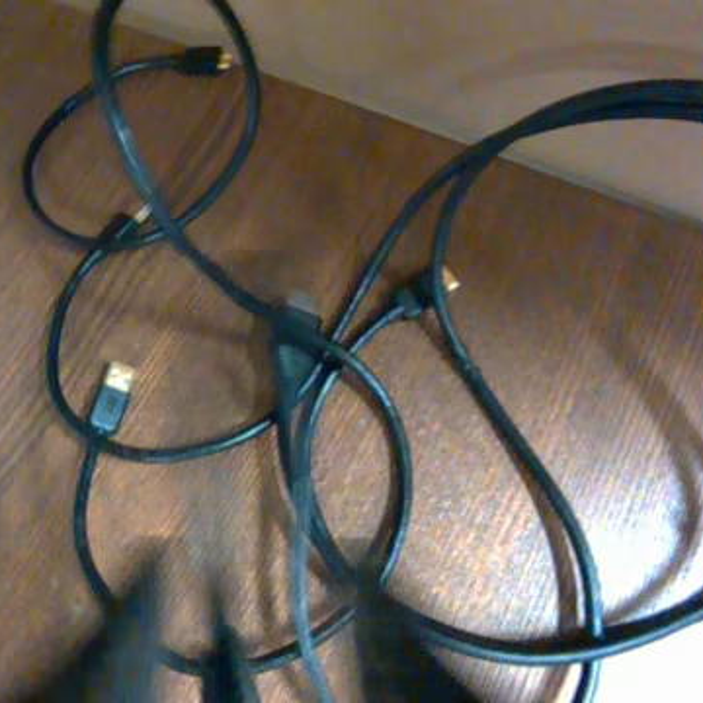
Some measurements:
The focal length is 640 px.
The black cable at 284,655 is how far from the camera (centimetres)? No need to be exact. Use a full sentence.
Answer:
The depth of the black cable at 284,655 is 24 cm.
